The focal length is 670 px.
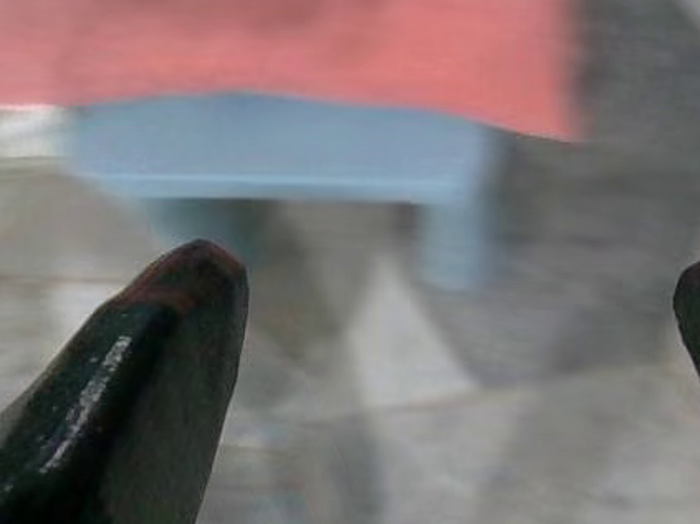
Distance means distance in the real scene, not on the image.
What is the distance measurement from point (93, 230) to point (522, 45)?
62.9 centimetres

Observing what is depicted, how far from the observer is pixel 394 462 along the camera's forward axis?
2.263 ft

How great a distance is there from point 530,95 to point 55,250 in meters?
0.659

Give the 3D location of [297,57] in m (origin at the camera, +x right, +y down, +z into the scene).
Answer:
(-0.029, -0.116, 0.380)

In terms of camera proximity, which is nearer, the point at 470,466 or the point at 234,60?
the point at 234,60

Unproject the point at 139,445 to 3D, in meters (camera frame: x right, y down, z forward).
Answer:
(-0.020, 0.018, 0.068)

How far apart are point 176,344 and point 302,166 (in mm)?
363

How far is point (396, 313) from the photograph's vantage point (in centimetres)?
73.0

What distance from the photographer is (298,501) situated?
0.695m

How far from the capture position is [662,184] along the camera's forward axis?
77.3cm

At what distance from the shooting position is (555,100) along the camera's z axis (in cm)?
36.7

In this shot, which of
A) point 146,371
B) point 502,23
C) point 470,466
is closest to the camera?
point 146,371

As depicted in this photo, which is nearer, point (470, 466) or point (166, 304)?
point (166, 304)

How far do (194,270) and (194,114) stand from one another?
1.234 ft

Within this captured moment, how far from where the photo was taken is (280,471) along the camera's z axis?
0.704 m

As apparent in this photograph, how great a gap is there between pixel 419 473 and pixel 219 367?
24.81 inches

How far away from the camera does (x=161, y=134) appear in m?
0.449

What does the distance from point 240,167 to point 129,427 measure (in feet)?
1.257

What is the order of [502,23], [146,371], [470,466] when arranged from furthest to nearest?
1. [470,466]
2. [502,23]
3. [146,371]

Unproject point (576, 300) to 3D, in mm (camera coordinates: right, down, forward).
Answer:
(254, 43, 732)

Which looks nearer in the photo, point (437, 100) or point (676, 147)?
point (437, 100)

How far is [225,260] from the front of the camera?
0.322ft

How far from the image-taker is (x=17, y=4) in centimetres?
41.3
